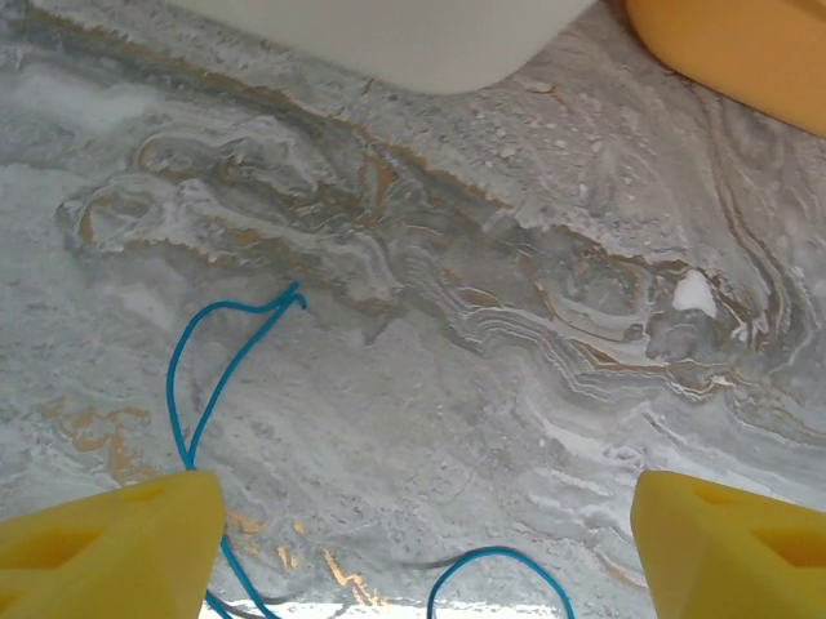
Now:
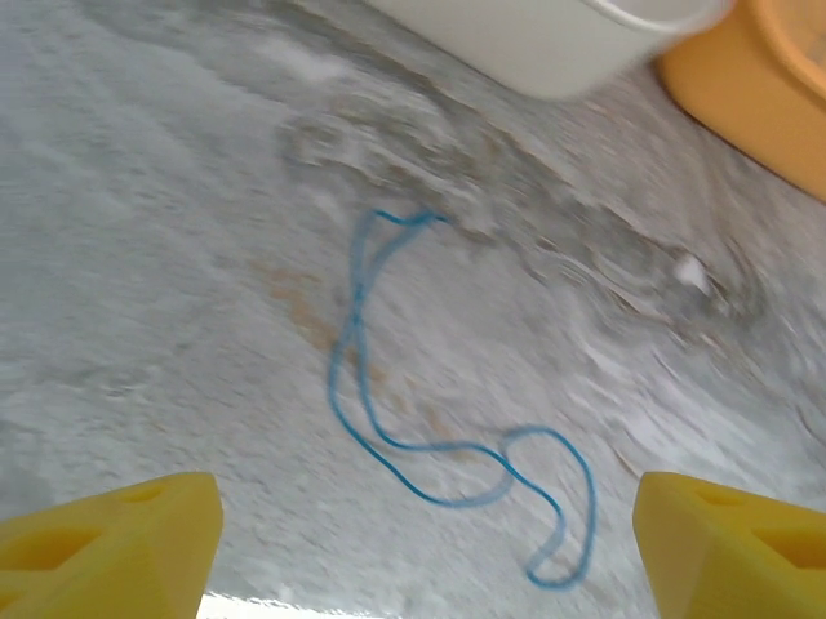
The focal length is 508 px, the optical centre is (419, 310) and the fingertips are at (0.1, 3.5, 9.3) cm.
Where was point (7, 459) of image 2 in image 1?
out of view
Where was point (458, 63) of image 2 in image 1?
[319, 63]
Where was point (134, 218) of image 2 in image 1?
out of view
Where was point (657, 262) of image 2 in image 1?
[643, 289]
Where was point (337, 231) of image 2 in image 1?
[165, 339]
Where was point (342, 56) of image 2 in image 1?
[143, 82]
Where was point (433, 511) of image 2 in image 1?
out of view
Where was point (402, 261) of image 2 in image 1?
[265, 362]
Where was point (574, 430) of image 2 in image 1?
[540, 540]
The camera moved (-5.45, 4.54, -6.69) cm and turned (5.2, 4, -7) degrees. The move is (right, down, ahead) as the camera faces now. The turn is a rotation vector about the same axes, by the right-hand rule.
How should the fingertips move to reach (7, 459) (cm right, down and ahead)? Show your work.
Match in image 1: out of view, so can't triangulate
Depth by eye: about 16.5 cm
Right of the camera: about -13.6 cm
Down from the camera: about 4.9 cm
From the fingertips = (right, down, depth) - fingertips = (-13.6, 4.9, 16.5) - (0.1, 3.5, 9.3) = (-13.7, 1.4, 7.2) cm
Between the fingers? no
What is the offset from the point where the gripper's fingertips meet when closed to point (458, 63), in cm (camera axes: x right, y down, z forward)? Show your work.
Match in image 1: (319, 63)
Lens distortion: small
With the camera's turn undone = (319, 63) rotated by (-5.2, -4, 7) degrees = (314, 103)
Parallax in x = 314 - 458 = -144 px
Pixels from centre = 314 - 419 = -105 px
Depth = (focal length * move right - pixels from centre * move ahead) / parallax = (508 * (-5.45) - (-105) * (-6.69)) / (-144) = (-2768.6 - 702.45) / (-144) = -3471.05 / (-144) = 24.1 cm
Right of the camera = (x - centre x) * depth / focal length = (458 - 419) * 24.1 / 508 = 1.9 cm
Down from the camera = (y - centre y) * depth / focal length = (63 - 310) * 24.1 / 508 = -11.7 cm
From the fingertips = (right, down, depth) - fingertips = (1.9, -11.7, 24.1) - (0.1, 3.5, 9.3) = (1.8, -15.2, 14.8) cm
Between the fingers? no
